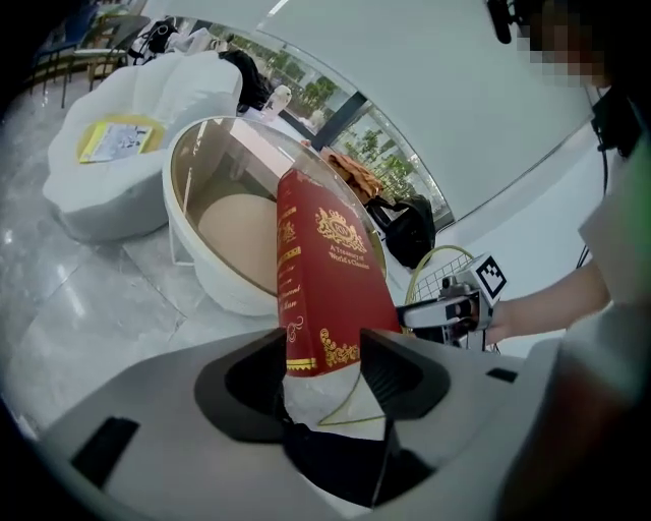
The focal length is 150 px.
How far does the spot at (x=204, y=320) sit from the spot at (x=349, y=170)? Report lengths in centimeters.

82.0 centimeters

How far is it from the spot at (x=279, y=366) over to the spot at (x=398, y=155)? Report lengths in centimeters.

110.5 centimeters

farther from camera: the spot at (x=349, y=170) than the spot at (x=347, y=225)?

yes

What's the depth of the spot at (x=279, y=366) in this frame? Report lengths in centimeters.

8.1 centimeters

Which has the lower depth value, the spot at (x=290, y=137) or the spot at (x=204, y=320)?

the spot at (x=204, y=320)

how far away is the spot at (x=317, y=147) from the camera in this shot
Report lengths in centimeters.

78.1 centimeters

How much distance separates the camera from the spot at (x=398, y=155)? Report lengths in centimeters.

79.0 centimeters

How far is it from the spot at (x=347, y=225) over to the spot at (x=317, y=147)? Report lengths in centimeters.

81.4 centimeters

